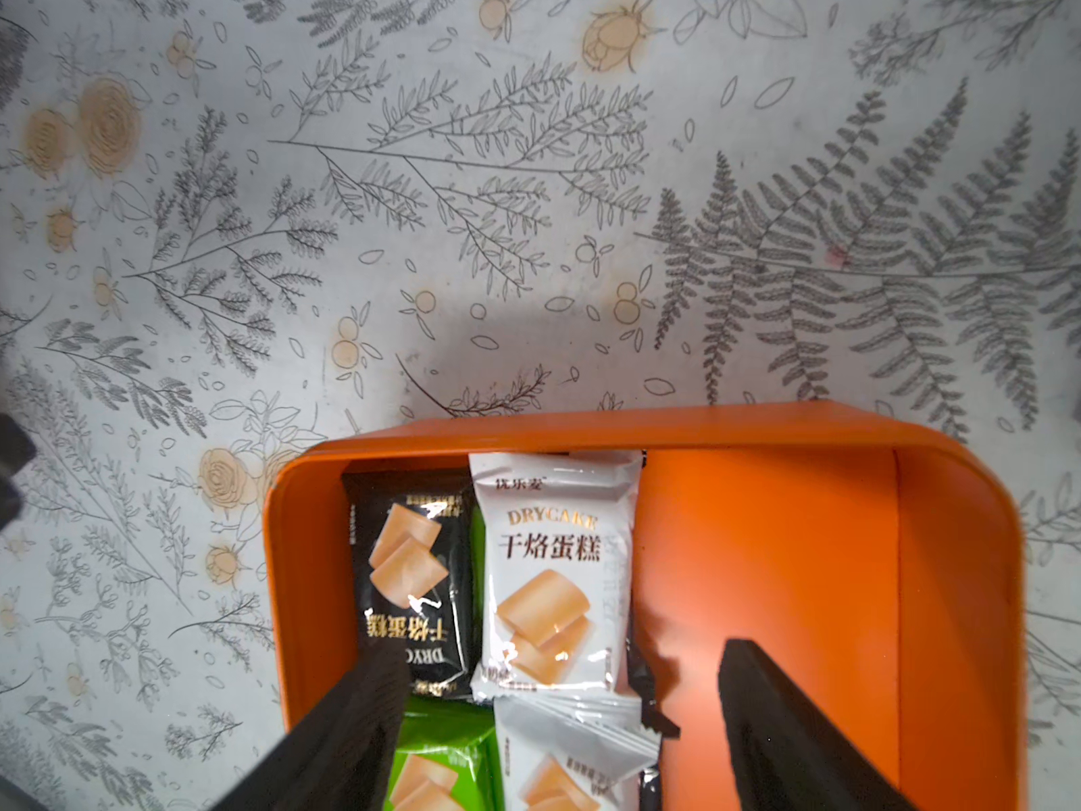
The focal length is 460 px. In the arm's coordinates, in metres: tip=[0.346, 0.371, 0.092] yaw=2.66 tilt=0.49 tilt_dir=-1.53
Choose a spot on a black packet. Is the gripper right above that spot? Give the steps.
Black packet: at (431, 623)
Where the gripper would land: (600, 581)
Error right in the image: about -0.056 m
Error up in the image: about -0.019 m
Image right, in the arm's axes = (cos(yaw), sin(yaw)) = (cos(2.66), sin(2.66)) = (-0.886, 0.463)
Image up, in the arm's axes = (-sin(yaw), cos(yaw)) = (-0.463, -0.886)
Move = error right * image right + error up * image up = -0.056 * (-0.886, 0.463) + (-0.019) * (-0.463, -0.886) = (0.058, -0.009) m
Goal = tip + move = (0.346, 0.371) + (0.058, -0.009) = (0.404, 0.362) m
Length of the move = sqrt(0.058^2 + (-0.009)^2) = 0.059 m
Lined up (within 0.02 m)? 0.059 >= 0.02, so no
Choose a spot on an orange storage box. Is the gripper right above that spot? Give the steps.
Orange storage box: at (832, 538)
Where the gripper would land: (600, 581)
Error right in the image: about 0.070 m
Error up in the image: about 0.009 m
Image right, in the arm's axes = (cos(yaw), sin(yaw)) = (cos(2.66), sin(2.66)) = (-0.886, 0.463)
Image up, in the arm's axes = (-sin(yaw), cos(yaw)) = (-0.463, -0.886)
Move = error right * image right + error up * image up = 0.070 * (-0.886, 0.463) + 0.009 * (-0.463, -0.886) = (-0.066, 0.024) m
Goal = tip + move = (0.346, 0.371) + (-0.066, 0.024) = (0.280, 0.395) m
Length of the move = sqrt((-0.066)^2 + 0.024^2) = 0.070 m
Lined up (within 0.02 m)? 0.070 >= 0.02, so no
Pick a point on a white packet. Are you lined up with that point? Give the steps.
White packet: at (557, 505)
Where the gripper would land: (600, 581)
Error right in the image: about -0.013 m
Error up in the image: about 0.021 m
Image right, in the arm's axes = (cos(yaw), sin(yaw)) = (cos(2.66), sin(2.66)) = (-0.886, 0.463)
Image up, in the arm's axes = (-sin(yaw), cos(yaw)) = (-0.463, -0.886)
Move = error right * image right + error up * image up = -0.013 * (-0.886, 0.463) + 0.021 * (-0.463, -0.886) = (0.002, -0.025) m
Goal = tip + move = (0.346, 0.371) + (0.002, -0.025) = (0.348, 0.346) m
Length of the move = sqrt(0.002^2 + (-0.025)^2) = 0.025 m
Lined up (within 0.02 m)? 0.025 >= 0.02, so no
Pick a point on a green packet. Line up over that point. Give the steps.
Green packet: at (444, 775)
Where the gripper would land: (600, 581)
Error right in the image: about -0.053 m
Error up in the image: about -0.069 m
Image right, in the arm's axes = (cos(yaw), sin(yaw)) = (cos(2.66), sin(2.66)) = (-0.886, 0.463)
Image up, in the arm's axes = (-sin(yaw), cos(yaw)) = (-0.463, -0.886)
Move = error right * image right + error up * image up = -0.053 * (-0.886, 0.463) + (-0.069) * (-0.463, -0.886) = (0.079, 0.037) m
Goal = tip + move = (0.346, 0.371) + (0.079, 0.037) = (0.425, 0.408) m
Length of the move = sqrt(0.079^2 + 0.037^2) = 0.087 m
Lined up already (within 0.02 m)? 0.087 >= 0.02, so no
